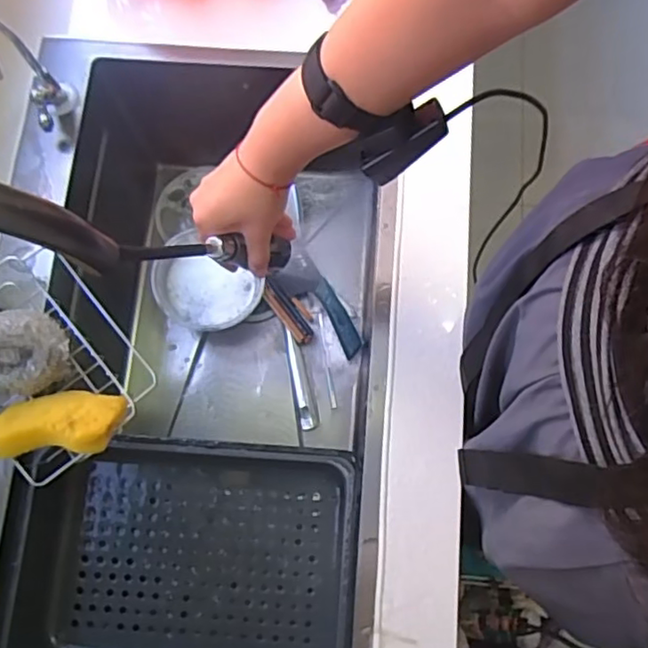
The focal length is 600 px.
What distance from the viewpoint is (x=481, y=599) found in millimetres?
1014

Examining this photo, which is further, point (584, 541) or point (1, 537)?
point (1, 537)

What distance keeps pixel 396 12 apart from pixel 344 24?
0.048 m

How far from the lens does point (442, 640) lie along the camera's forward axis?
54.9 cm

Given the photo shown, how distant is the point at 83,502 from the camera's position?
0.686m

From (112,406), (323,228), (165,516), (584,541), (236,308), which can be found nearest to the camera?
(584,541)

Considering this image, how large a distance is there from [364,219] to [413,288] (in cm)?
26.5

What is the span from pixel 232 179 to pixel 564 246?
0.277m

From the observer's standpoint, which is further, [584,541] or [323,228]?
[323,228]

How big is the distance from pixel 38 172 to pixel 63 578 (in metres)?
0.458

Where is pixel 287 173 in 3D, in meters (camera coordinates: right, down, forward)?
(-0.029, -0.120, 0.495)

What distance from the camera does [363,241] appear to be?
89.2 centimetres

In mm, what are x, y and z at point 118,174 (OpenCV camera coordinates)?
(-304, -220, 927)

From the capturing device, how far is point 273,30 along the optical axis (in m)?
0.820

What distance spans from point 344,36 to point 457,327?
0.336 meters

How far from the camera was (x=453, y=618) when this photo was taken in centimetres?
55.8

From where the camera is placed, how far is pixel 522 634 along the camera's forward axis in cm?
97.6

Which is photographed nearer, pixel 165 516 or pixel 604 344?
pixel 604 344

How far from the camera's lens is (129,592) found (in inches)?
25.73

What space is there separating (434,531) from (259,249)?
32.1 centimetres

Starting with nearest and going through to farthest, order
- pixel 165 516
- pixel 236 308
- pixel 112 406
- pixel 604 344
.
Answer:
pixel 604 344
pixel 112 406
pixel 165 516
pixel 236 308

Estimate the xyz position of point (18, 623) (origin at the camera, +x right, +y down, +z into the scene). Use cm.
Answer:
(-32.1, 31.5, 63.0)

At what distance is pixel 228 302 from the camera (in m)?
0.825
